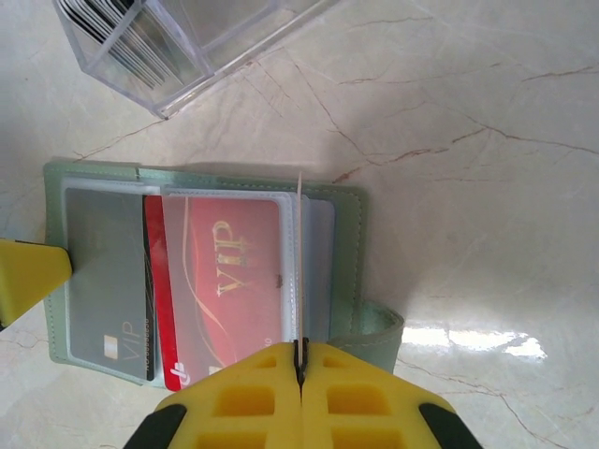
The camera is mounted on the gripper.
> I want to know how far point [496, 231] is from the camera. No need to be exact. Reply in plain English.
The camera is 4in from point [496, 231].
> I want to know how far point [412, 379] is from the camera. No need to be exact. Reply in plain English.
The camera is 5in from point [412, 379].
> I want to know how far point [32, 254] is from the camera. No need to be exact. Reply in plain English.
The camera is 6in from point [32, 254].
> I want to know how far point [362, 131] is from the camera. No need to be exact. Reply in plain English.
The camera is 5in from point [362, 131].
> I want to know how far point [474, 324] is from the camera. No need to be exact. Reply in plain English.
The camera is 5in from point [474, 324].
